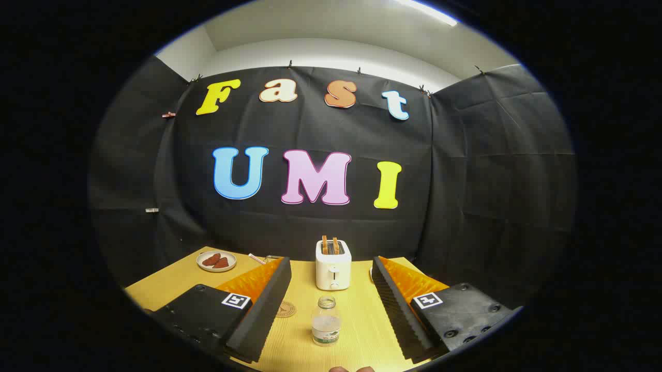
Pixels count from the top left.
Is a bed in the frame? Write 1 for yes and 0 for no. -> 0
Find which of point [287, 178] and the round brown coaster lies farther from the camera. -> point [287, 178]
